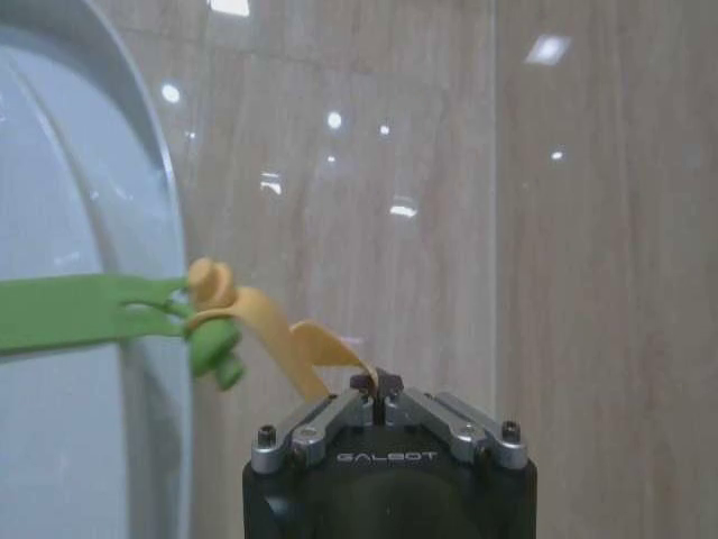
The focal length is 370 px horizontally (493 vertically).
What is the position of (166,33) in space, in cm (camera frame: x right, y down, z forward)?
(-30.4, -27.8, 55.7)

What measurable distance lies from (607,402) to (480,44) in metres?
0.488

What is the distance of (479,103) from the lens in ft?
1.935

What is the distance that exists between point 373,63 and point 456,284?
0.980 ft

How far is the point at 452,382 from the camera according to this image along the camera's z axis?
1.588ft

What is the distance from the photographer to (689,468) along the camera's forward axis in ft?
0.750

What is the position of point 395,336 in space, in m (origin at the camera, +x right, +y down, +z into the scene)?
(0.043, 0.063, 0.495)

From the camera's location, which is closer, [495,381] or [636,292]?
[636,292]

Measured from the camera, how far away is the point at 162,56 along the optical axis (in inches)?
21.64

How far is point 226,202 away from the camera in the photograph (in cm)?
51.8

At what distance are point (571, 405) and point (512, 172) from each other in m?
0.264

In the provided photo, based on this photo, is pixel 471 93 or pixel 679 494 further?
pixel 471 93

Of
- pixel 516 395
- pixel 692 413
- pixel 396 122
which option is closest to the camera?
pixel 692 413

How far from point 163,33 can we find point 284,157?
0.795ft

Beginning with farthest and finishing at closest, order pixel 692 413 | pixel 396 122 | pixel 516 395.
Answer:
pixel 396 122 > pixel 516 395 > pixel 692 413

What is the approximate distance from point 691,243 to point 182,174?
0.561 meters

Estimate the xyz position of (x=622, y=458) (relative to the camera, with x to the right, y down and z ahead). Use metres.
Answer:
(0.199, 0.107, 0.279)

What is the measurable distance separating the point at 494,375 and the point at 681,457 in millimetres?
256

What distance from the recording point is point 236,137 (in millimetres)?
540

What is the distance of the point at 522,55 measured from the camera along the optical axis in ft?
1.698

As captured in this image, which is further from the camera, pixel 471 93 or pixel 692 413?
pixel 471 93

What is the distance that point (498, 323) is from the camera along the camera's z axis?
50.3cm

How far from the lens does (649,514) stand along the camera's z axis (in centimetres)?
25.2
